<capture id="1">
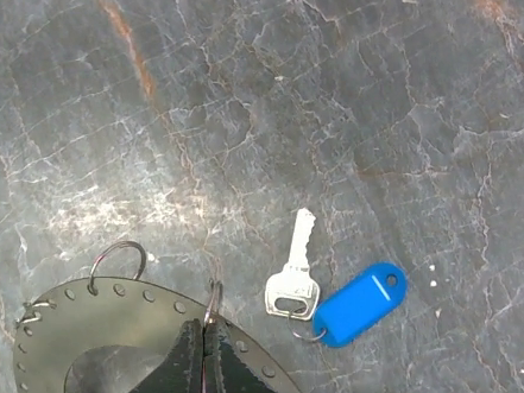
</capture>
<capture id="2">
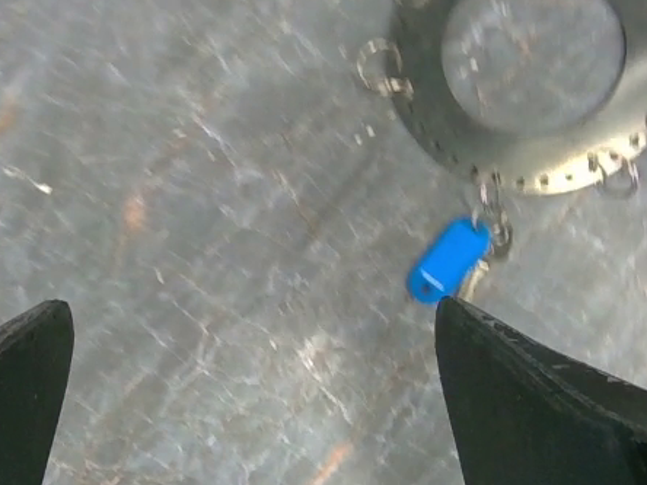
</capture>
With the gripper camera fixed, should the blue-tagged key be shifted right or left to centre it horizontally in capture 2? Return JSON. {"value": "left"}
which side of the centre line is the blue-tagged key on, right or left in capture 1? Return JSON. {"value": "right"}
